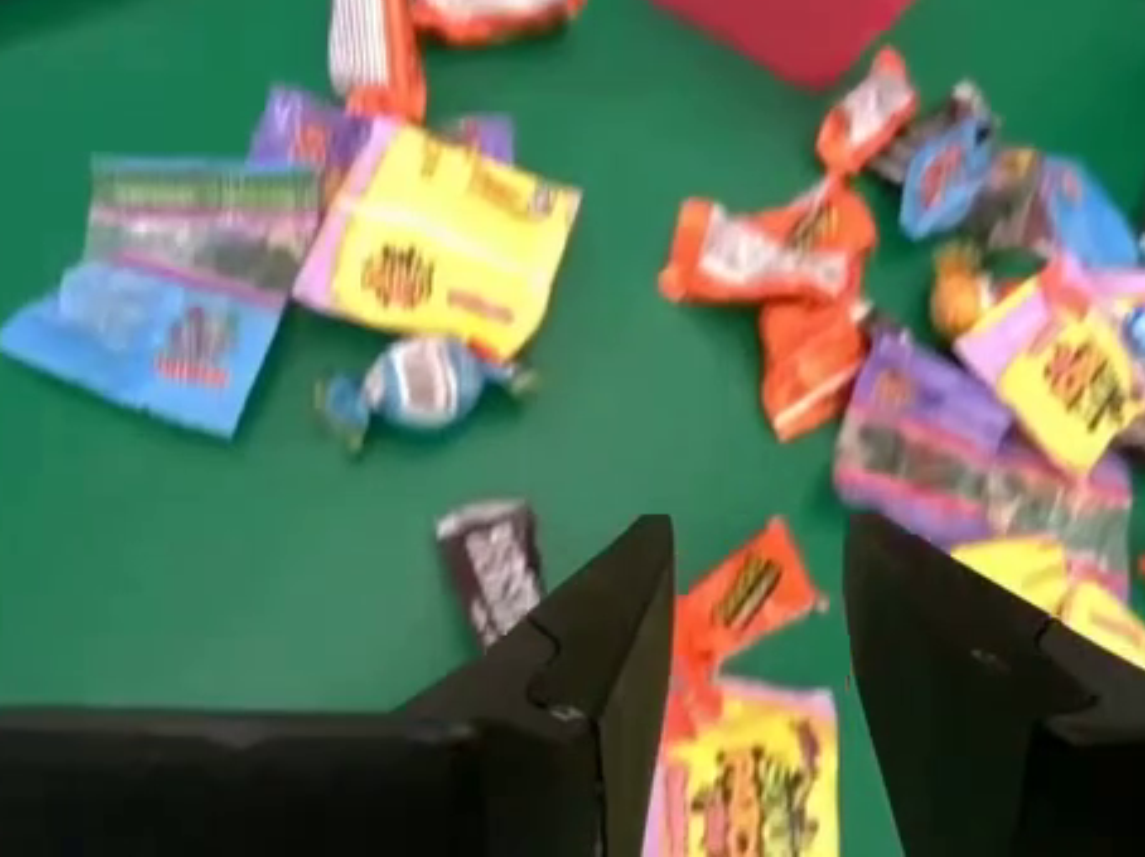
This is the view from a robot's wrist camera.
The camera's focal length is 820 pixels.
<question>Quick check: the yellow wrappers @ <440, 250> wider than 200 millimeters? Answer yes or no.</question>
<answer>No</answer>
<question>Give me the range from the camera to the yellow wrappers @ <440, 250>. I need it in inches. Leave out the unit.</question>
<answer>11.1</answer>
